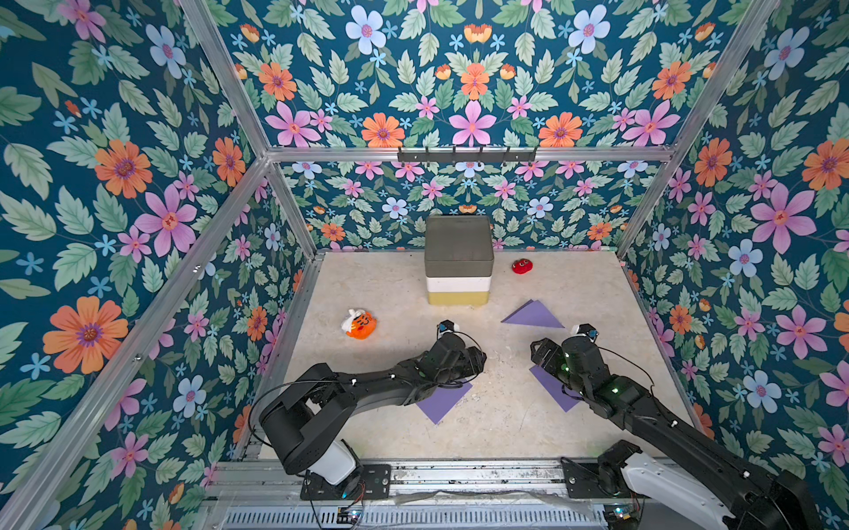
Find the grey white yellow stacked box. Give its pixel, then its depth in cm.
(460, 249), 118.9 cm
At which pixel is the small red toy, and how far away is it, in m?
(521, 266), 1.138 m
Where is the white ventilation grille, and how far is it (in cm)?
(490, 517), 71.3 cm
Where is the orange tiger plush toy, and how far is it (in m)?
(359, 324), 0.964 m
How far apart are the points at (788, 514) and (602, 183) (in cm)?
88.0
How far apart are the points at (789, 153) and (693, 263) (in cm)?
33.3
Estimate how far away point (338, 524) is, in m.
0.72
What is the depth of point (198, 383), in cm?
73.6
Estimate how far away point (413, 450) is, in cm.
80.2
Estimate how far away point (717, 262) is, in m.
0.83
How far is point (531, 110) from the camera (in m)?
0.87
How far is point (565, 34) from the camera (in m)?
0.74
